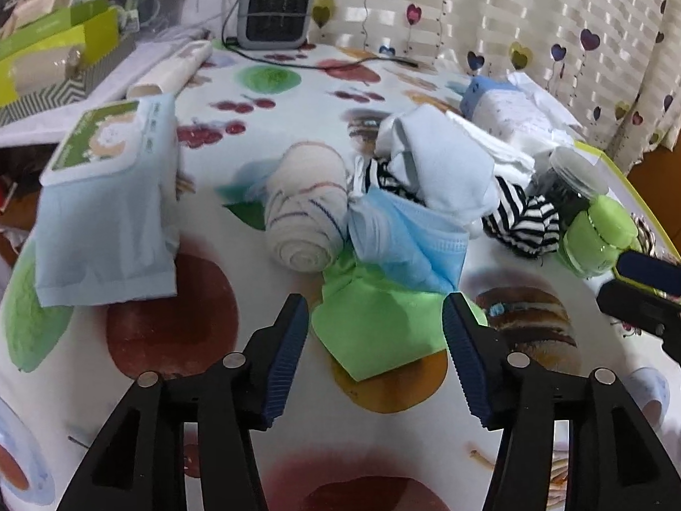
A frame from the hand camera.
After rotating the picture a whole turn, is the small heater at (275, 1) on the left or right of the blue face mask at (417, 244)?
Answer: left
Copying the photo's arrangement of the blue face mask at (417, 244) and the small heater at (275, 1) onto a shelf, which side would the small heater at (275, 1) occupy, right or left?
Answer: left
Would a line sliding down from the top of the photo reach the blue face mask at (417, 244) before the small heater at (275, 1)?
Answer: no
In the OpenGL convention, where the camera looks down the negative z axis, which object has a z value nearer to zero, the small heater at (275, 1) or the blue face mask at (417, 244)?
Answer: the blue face mask
